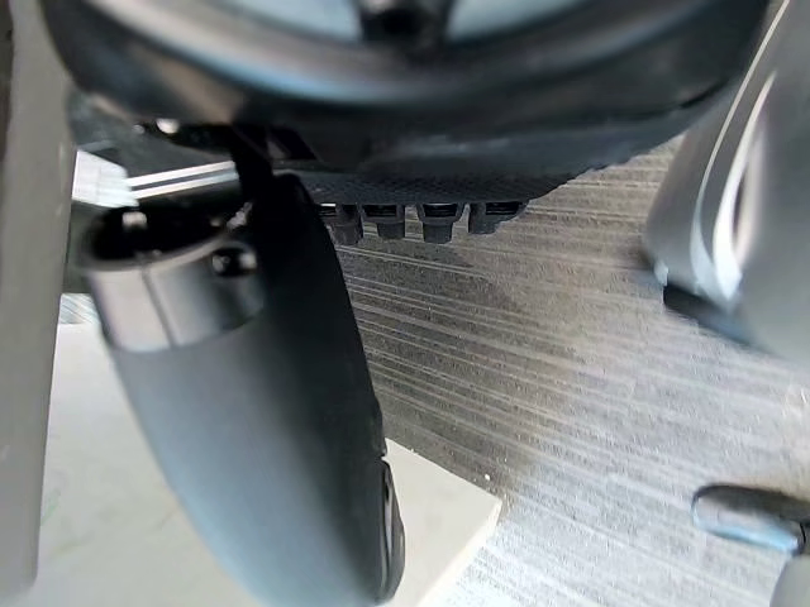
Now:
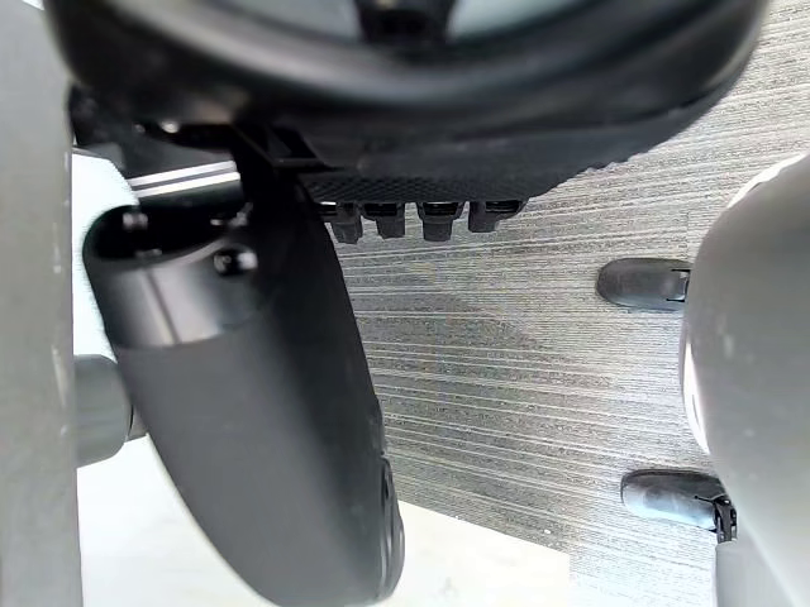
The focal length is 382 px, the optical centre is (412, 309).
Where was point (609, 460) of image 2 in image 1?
[556, 425]
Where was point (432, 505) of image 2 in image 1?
[393, 436]
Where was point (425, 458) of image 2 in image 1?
[395, 393]
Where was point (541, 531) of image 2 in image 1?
[481, 476]
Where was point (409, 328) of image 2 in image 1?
[405, 272]
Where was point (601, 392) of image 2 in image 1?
[564, 362]
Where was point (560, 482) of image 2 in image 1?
[507, 436]
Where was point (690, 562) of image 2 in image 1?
[608, 530]
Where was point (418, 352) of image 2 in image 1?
[408, 296]
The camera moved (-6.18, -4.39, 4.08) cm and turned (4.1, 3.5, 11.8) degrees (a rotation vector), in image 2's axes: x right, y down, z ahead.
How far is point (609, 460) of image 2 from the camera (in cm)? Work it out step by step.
In image 1: (556, 425)
Lens distortion: small
Corrected for the turn = (556, 425) rotated by (-4.1, -3.5, -11.8) degrees = (556, 422)
Disparity in x = 556 − 609 = -53 px
Pixels from centre = 556 − 412 = 144 px
Depth = (focal length × move right − pixels from centre × move ahead) ÷ disparity = (382 × (-6.18) − 144 × 4.08) ÷ (-53) = (-2360.76 − 587.52) ÷ (-53) = -2948.28 ÷ (-53) = 55.6 cm
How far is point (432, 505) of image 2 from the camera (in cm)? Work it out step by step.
In image 1: (393, 436)
Lens distortion: small
Corrected for the turn = (393, 436) rotated by (-4.1, -3.5, -11.8) degrees = (399, 471)
Disparity in y = 471 − 505 = -34 px
Pixels from centre = 471 − 309 = 162 px
Depth = (focal length × move down − pixels from centre × move ahead) ÷ disparity = (382 × (-4.39) − 162 × 4.08) ÷ (-34) = (-1676.98 − 660.96) ÷ (-34) = -2337.94 ÷ (-34) = 68.8 cm
